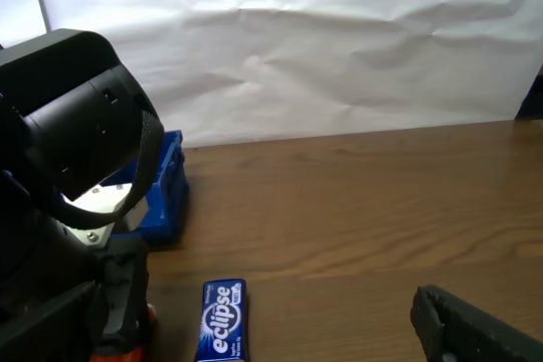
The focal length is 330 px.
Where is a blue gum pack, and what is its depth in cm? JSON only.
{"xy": [222, 321], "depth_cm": 25.8}
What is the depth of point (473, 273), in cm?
31.3
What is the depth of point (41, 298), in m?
0.165
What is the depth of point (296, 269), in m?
0.334
